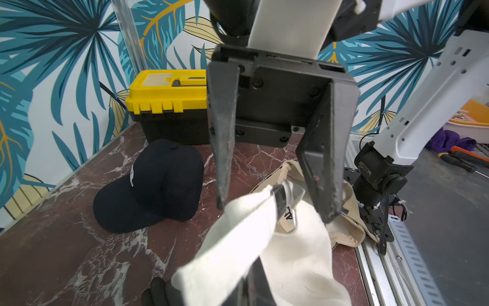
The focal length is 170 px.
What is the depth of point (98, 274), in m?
0.30
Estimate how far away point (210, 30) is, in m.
0.55
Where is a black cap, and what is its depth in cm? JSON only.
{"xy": [158, 185], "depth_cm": 34.1}
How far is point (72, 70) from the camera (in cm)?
45.8
